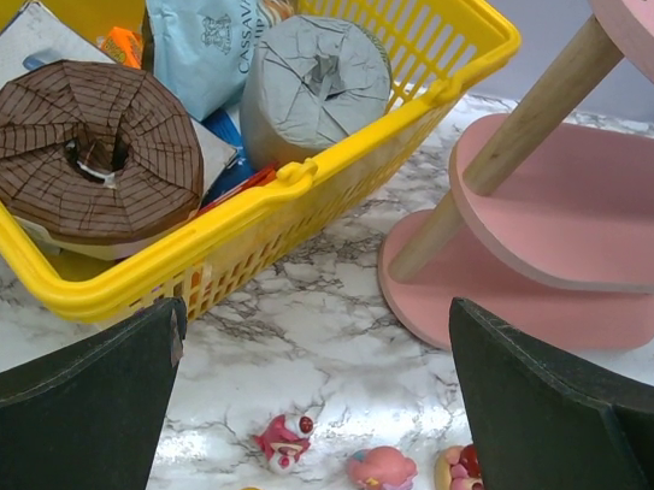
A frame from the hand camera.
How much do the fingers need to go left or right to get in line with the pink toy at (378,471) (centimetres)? Just about 4.2 centimetres to the right.
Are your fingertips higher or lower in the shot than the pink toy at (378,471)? The fingertips are higher in the shot.
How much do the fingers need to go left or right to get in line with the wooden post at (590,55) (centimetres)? Just about 15.4 centimetres to the right.
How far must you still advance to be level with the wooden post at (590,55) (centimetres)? 17.8 centimetres ahead.
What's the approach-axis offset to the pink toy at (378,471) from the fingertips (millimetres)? Roughly 28 millimetres ahead of the tips.
